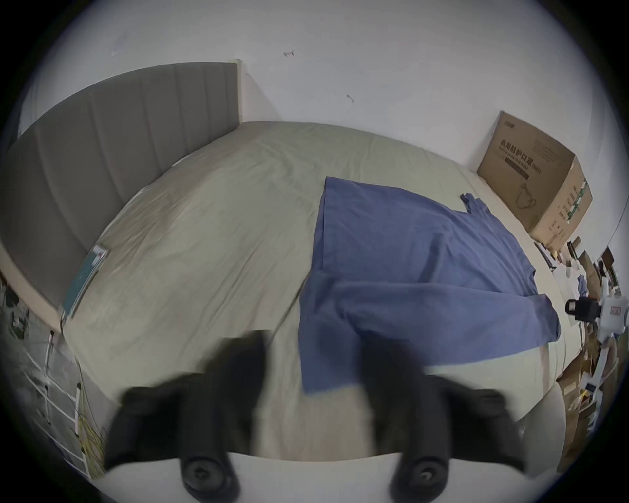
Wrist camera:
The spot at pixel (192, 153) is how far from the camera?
about 50.0 cm
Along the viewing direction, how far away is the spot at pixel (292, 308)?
about 20.2 cm
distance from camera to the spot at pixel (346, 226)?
about 29.7 cm
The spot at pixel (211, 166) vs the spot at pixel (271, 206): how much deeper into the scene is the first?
about 10.3 cm
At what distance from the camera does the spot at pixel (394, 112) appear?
about 73.2 cm
